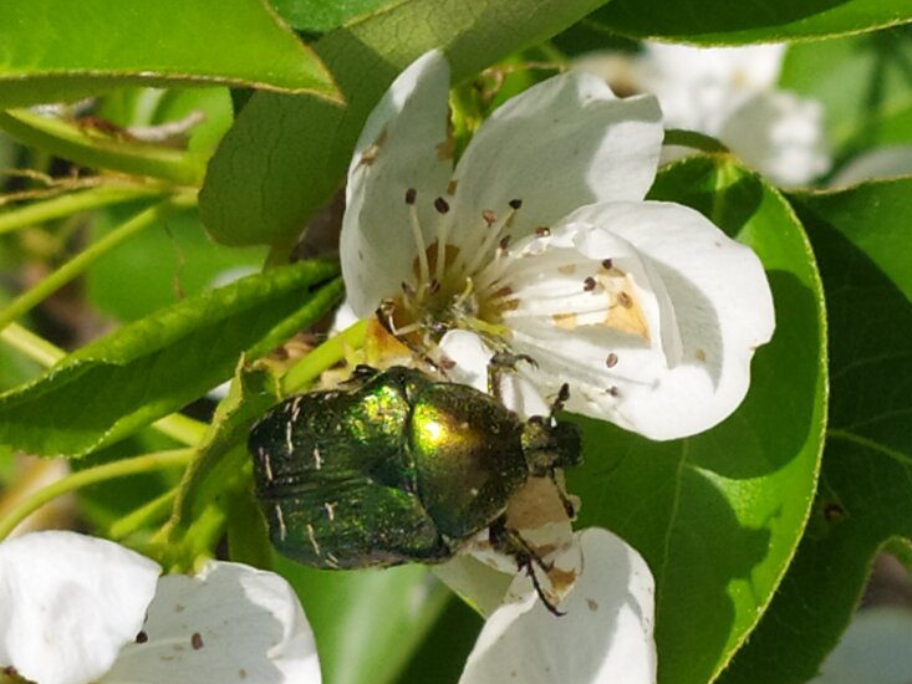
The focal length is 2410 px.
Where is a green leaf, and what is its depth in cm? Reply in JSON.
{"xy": [723, 468], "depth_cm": 13.6}
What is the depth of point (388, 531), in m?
0.133
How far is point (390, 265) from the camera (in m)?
0.138
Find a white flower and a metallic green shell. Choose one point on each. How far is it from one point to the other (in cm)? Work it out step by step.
White flower: at (553, 255), depth ≈ 13.9 cm
Metallic green shell: at (385, 470), depth ≈ 13.6 cm
Difference across the image ≈ 1.6 cm
Depth difference = 13.9 - 13.6 = 0.3 cm
Total distance = √(difference across the image² + depth difference²) = √(1.6² + 0.3²) = 1.6 cm
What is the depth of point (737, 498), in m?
0.135
